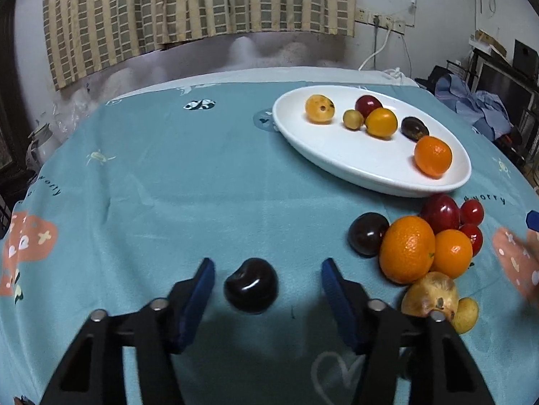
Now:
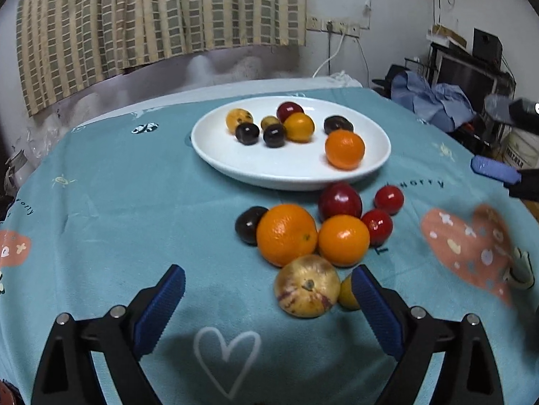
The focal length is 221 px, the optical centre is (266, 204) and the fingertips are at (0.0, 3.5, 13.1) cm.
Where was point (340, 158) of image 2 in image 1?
[432, 166]
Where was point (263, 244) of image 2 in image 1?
[390, 260]
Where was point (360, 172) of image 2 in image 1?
[448, 182]
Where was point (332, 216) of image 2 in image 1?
[442, 229]
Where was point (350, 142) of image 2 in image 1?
[443, 151]
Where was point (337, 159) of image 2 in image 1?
[430, 166]
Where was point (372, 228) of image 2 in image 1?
[472, 243]
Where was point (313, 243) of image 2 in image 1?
[432, 259]
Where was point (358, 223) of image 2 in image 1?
[465, 238]
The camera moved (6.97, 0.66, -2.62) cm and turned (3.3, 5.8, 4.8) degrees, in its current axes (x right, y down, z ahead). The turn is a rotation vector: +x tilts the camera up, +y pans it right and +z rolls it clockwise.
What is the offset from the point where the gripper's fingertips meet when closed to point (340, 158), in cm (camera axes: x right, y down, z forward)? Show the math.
Match in image 1: (432, 166)
Lens distortion: too large to triangulate
Estimated depth ≈ 22.3 cm
Right of the camera ≈ 7.8 cm
Down from the camera ≈ -4.9 cm
Offset = (right, down, depth) − fingertips = (7.8, -4.9, 22.3) − (0.0, 3.5, 13.1) = (7.8, -8.4, 9.2) cm
Is that point where the fingertips would close? no
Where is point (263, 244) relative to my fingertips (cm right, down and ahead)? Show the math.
Match in image 1: (390, 260)
Lens distortion: too large to triangulate
Estimated depth ≈ 14.3 cm
Right of the camera = (x − centre x) × depth ÷ focal length = (263 − 266) × 14.3 ÷ 221 = -0.2 cm
Down from the camera = (y − centre y) × depth ÷ focal length = (244 − 204) × 14.3 ÷ 221 = 2.6 cm
Offset = (right, down, depth) − fingertips = (-0.2, 2.6, 14.3) − (0.0, 3.5, 13.1) = (-0.2, -0.9, 1.2) cm
Is that point where the fingertips would close? maybe
